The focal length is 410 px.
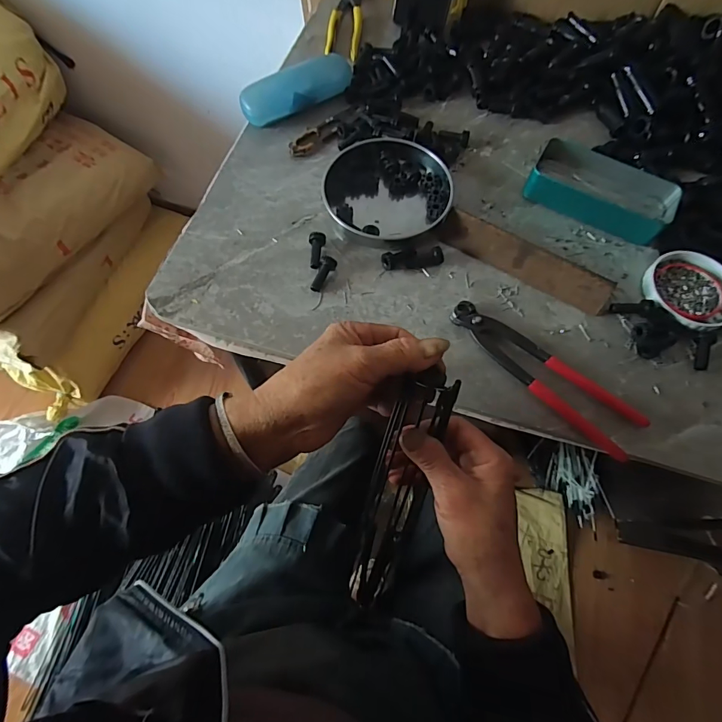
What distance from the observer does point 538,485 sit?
111.8cm

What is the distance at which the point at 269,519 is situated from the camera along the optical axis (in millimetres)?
535

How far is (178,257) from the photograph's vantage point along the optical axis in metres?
0.442

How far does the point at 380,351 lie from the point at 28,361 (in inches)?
40.84

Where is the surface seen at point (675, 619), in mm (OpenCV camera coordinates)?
(790, 650, 1050)

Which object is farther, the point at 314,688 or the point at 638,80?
the point at 638,80

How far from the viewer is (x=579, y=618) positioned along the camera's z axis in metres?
1.033

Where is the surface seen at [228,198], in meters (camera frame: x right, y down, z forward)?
(-0.155, -0.189, 0.477)

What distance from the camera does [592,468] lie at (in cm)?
104.8

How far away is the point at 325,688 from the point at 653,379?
41.1 cm

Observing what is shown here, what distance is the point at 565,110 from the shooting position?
553 millimetres

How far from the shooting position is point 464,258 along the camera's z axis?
1.488 feet

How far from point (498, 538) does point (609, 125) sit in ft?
1.776

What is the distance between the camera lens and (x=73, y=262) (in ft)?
3.269

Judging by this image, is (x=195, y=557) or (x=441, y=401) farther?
(x=195, y=557)

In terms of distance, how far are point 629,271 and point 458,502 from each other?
1.130 feet

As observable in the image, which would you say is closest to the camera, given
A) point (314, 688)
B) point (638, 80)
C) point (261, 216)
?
point (314, 688)

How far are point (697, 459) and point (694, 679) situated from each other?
1.075 m

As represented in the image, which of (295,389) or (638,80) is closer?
(295,389)

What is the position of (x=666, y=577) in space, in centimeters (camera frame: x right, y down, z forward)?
(78.2, 55.5, 106.9)

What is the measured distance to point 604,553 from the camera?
42.59 inches

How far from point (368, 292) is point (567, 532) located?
39.03 inches

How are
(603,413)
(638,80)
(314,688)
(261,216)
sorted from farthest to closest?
1. (638,80)
2. (261,216)
3. (603,413)
4. (314,688)
